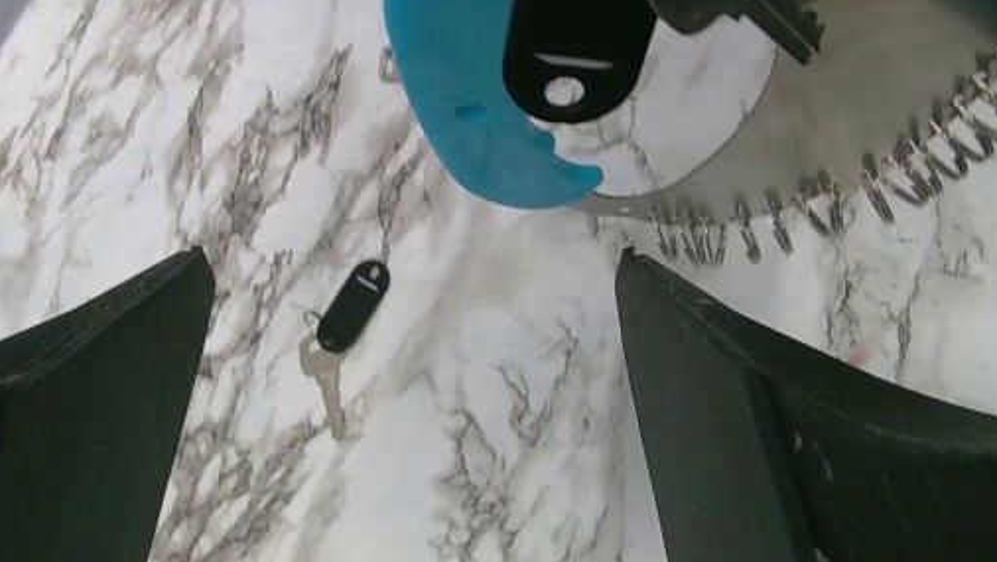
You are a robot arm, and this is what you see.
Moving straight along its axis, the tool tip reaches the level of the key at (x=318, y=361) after 88 mm.
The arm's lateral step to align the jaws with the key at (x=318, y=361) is 54 mm to the left.
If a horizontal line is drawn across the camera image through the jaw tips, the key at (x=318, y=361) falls below it.
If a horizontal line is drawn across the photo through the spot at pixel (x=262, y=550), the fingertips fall above it.
